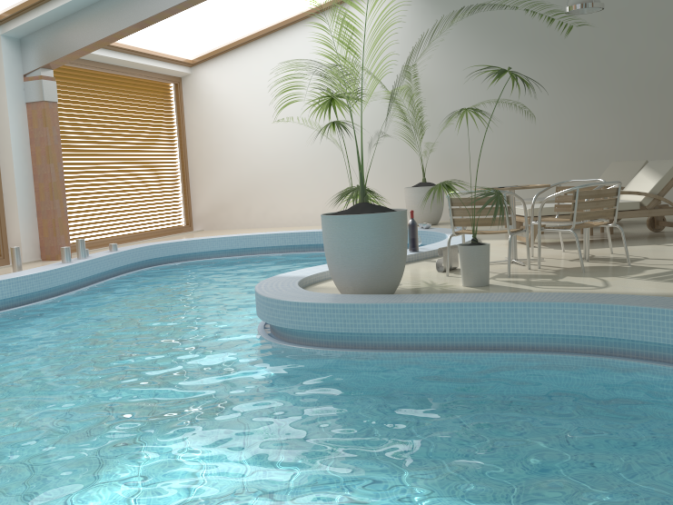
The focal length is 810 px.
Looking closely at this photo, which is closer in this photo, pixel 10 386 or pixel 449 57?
pixel 10 386

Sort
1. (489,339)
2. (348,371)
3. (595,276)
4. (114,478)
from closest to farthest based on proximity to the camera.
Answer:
(114,478) → (348,371) → (489,339) → (595,276)

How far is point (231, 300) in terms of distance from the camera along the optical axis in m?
8.13

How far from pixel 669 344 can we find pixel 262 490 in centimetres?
275

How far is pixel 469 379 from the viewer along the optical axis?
15.1 feet

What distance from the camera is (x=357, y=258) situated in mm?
5900

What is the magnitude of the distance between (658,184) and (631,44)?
497 centimetres

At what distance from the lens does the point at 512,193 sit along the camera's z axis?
22.3ft

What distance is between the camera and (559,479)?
10.2ft

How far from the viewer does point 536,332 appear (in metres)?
5.09

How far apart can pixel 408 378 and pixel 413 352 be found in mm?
642

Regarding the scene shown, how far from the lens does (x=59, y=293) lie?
9341 millimetres

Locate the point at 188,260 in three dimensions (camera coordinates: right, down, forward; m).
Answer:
(-2.31, 0.12, 12.46)

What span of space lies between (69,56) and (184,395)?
7558 mm

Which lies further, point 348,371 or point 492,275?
point 492,275

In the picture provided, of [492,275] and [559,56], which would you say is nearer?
[492,275]

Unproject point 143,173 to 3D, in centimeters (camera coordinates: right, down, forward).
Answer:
(-353, -144, 1463)

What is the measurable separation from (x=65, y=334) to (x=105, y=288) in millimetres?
3033

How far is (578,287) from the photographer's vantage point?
6025 millimetres

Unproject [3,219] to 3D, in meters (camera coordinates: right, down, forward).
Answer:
(-4.52, -0.45, 10.73)

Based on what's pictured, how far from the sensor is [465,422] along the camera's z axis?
3829 mm

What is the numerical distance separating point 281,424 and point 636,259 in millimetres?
4670

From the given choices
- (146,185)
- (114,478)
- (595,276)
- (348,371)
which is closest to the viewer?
(114,478)
